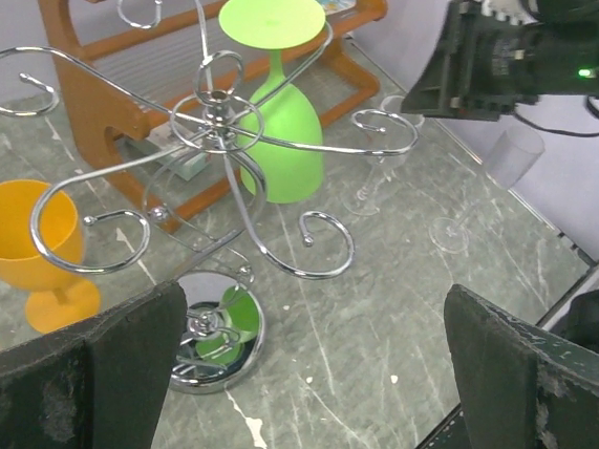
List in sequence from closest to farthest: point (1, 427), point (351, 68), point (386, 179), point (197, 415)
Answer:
1. point (1, 427)
2. point (197, 415)
3. point (386, 179)
4. point (351, 68)

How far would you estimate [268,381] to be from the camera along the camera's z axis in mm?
517

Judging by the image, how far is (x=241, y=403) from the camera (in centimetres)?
49.8

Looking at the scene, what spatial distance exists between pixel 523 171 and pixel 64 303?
569mm

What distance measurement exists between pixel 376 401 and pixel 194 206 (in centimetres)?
33.8

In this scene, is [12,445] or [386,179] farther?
[386,179]

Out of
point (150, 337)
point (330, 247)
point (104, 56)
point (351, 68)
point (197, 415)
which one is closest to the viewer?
point (150, 337)

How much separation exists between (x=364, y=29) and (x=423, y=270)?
60.3 cm

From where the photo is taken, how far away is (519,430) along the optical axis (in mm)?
85

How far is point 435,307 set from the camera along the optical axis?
617mm

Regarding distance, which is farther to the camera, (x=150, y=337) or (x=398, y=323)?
(x=398, y=323)

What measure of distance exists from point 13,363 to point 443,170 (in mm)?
780

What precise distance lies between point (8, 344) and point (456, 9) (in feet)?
1.798

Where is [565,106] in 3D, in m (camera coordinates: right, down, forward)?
(0.439, -0.194, 0.713)

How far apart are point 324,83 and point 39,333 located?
0.620 metres

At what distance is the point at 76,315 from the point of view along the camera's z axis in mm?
516

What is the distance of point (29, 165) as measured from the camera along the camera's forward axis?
24.59 inches

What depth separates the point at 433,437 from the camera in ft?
1.677

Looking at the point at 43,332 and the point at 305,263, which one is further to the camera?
the point at 305,263

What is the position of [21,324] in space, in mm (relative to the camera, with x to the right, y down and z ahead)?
(-297, 108, 503)

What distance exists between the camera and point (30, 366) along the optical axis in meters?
0.078

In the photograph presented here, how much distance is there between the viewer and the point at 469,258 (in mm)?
682

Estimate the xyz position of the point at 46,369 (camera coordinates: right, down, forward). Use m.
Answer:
(-0.043, 0.025, 0.080)
